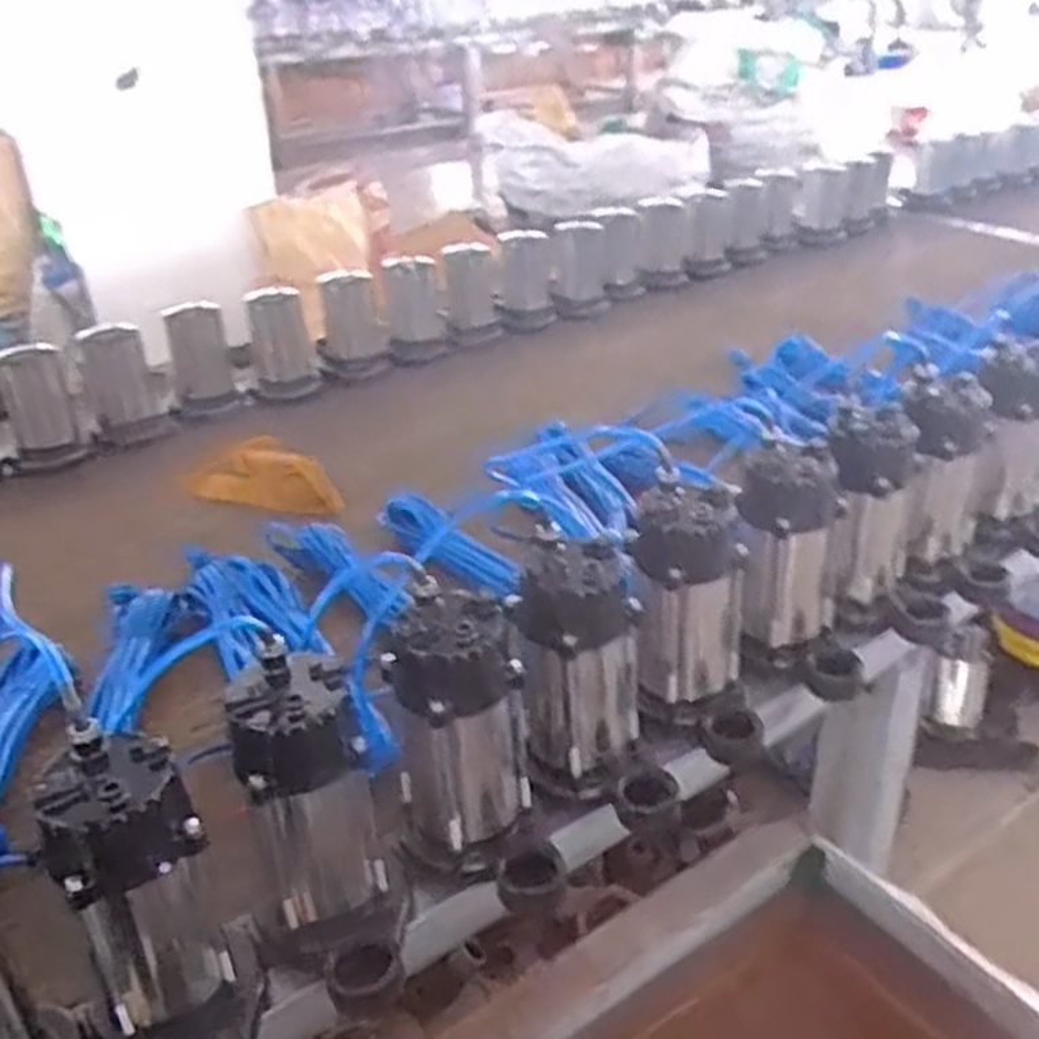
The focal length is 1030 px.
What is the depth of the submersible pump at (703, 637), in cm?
96.8
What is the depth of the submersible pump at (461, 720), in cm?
82.3
